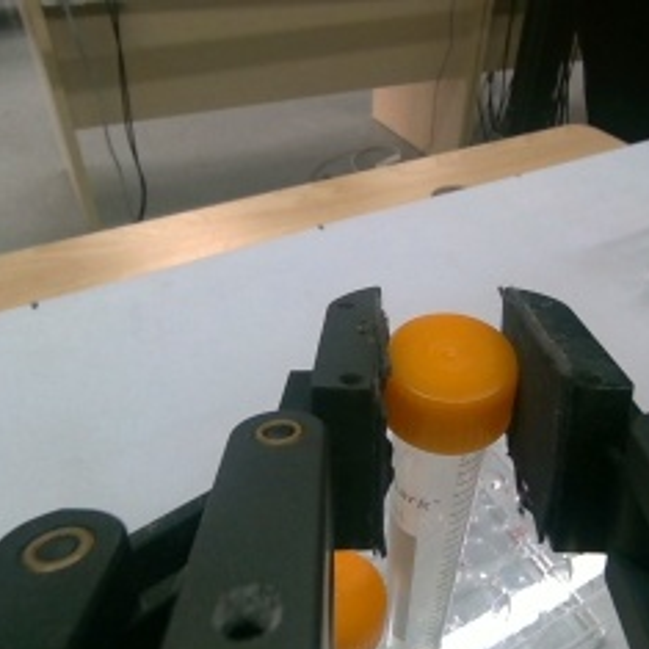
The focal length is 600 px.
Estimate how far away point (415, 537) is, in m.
0.122
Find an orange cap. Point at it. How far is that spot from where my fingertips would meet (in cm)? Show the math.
Where the fingertips would meet: at (434, 342), depth ≈ 11.2 cm
Orange cap: at (451, 357), depth ≈ 9.6 cm
Forward = object depth - fingertip depth = 9.6 - 11.2 = -1.6 cm
Right of the fingertips ≈ 0.1 cm
Down from the fingertips ≈ 0.2 cm
Total distance = √(forward² + right² + down²) = √((-1.6)² + 0.1² + 0.2²) = 1.6 cm
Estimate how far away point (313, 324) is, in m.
0.368
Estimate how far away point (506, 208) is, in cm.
49.2
